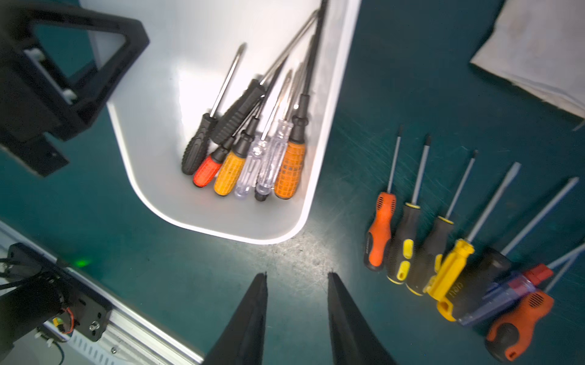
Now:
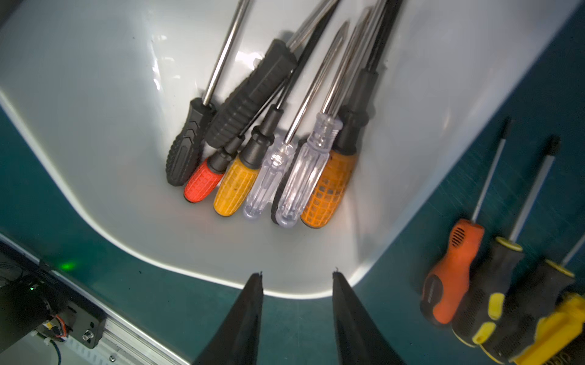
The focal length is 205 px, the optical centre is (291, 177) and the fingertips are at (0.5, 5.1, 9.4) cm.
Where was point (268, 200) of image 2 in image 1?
[252, 184]
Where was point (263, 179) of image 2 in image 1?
[248, 165]
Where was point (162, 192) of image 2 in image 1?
[178, 180]
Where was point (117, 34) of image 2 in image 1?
[160, 77]
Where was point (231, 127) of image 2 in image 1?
[228, 129]
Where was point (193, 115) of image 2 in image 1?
[204, 123]
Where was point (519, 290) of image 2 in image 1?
[425, 239]
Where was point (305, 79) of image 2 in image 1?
[271, 100]
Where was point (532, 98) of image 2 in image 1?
[411, 111]
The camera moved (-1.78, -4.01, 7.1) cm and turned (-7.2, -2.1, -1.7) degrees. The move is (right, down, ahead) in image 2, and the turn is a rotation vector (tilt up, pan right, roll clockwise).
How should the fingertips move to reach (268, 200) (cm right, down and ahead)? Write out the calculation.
In image 1: (252, 184)
Lens distortion: small
Corrected for the turn = (252, 184) rotated by (7.2, 2.1, 1.7) degrees = (260, 157)
Parallax in y = 157 − 200 = -43 px
Pixels from centre = 157 − 177 = -20 px
Depth = (focal length × move down − pixels from centre × move ahead) ÷ parallax = (205 × (-4.01) − (-20) × 7.1) ÷ (-43) = (-822.05 − (-142)) ÷ (-43) = -680.05 ÷ (-43) = 15.8 cm
Right of the camera ≈ -1.7 cm
Down from the camera ≈ 1.6 cm
From the fingertips = (right, down, depth) − fingertips = (-1.7, 1.6, 15.8) − (0.5, 5.1, 9.4) = (-2.2, -3.5, 6.4) cm
Between the fingers? no
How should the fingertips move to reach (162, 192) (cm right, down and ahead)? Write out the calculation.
In image 1: (178, 180)
Lens distortion: small
Corrected for the turn = (178, 180) rotated by (7.2, 2.1, 1.7) degrees = (187, 151)
Parallax in y = 151 − 192 = -41 px
Pixels from centre = 151 − 177 = -26 px
Depth = (focal length × move down − pixels from centre × move ahead) ÷ parallax = (205 × (-4.01) − (-26) × 7.1) ÷ (-41) = (-822.05 − (-184.6)) ÷ (-41) = -637.45 ÷ (-41) = 15.5 cm
Right of the camera = (x − centre x) × depth ÷ focal length = (162 − 291) × 15.5 ÷ 205 = -9.8 cm
Down from the camera = (y − centre y) × depth ÷ focal length = (192 − 177) × 15.5 ÷ 205 = 1.1 cm
From the fingertips = (right, down, depth) − fingertips = (-9.8, 1.1, 15.5) − (0.5, 5.1, 9.4) = (-10.3, -4.0, 6.1) cm
Between the fingers? no
